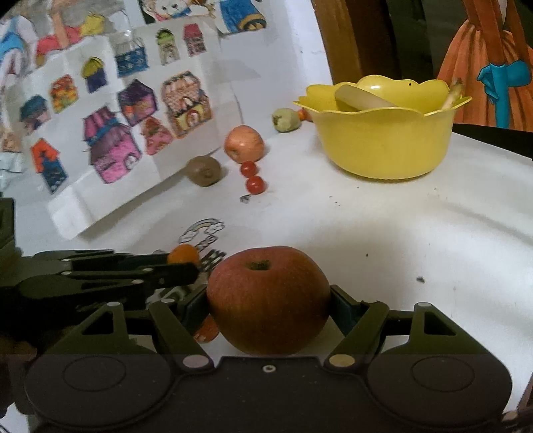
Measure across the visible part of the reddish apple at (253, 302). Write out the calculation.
Actual size ~ 5.8 cm
Opposite edges: (209, 307), (330, 295)
Size in pixels = sqrt((330 - 209)**2 + (307 - 295)**2) = 122 px
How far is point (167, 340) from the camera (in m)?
0.063
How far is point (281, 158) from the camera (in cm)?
39.7
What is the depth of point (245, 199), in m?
0.326
